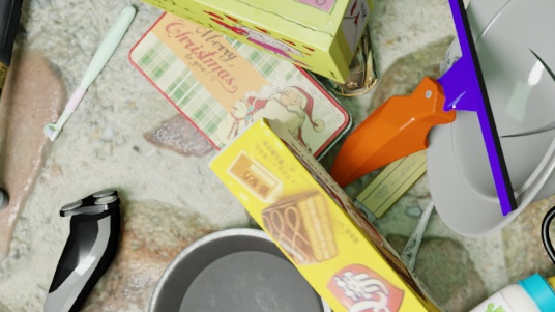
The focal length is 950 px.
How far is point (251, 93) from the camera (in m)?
0.88
